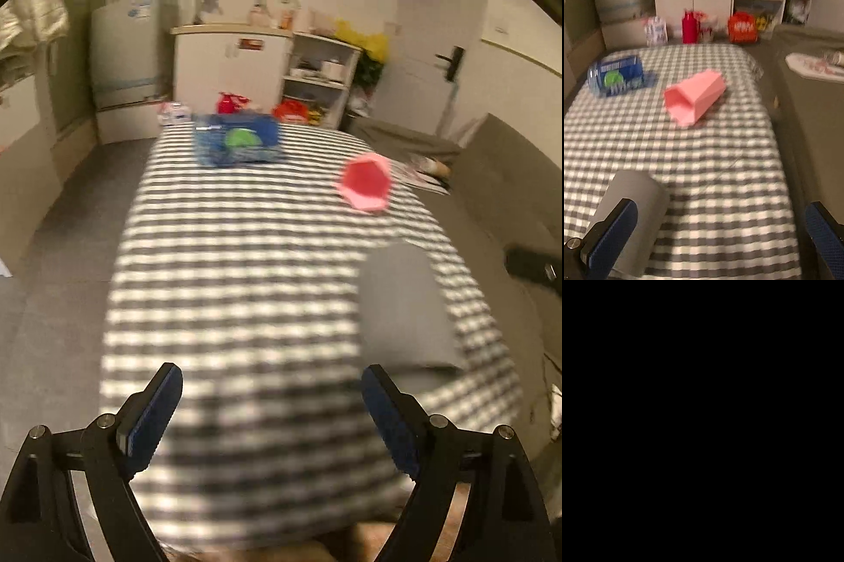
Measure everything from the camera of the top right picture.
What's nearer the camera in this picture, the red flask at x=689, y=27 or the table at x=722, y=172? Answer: The table.
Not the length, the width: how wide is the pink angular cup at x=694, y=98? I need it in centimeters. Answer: Approximately 6.0 cm.
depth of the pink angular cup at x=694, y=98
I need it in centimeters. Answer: Approximately 27.4 cm.
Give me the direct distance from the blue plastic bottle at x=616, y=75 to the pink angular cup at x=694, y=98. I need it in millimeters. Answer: Approximately 179 mm.
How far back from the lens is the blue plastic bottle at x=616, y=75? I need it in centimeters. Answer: Approximately 32.4 cm.
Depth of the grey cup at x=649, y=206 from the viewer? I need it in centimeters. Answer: Approximately 17.7 cm.
